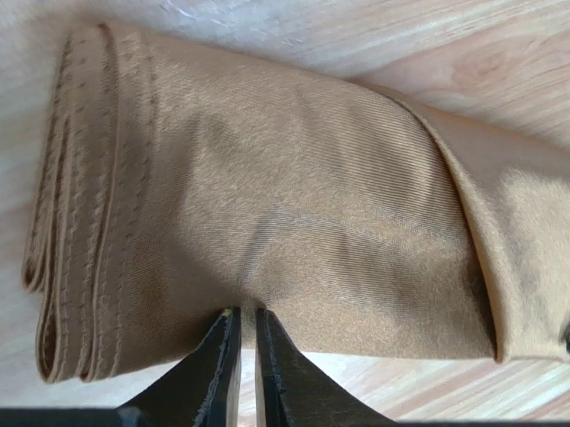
How deep is the cloth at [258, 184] relative to the fingertips, in the gripper's pointing direction? Measure in m.
0.018 metres

